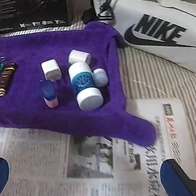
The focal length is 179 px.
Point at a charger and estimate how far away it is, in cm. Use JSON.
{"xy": [51, 70], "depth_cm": 29.1}
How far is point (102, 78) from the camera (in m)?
0.284
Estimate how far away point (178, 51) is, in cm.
28.9
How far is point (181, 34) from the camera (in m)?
0.260
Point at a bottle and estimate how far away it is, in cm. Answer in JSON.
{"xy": [85, 84], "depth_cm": 25.2}
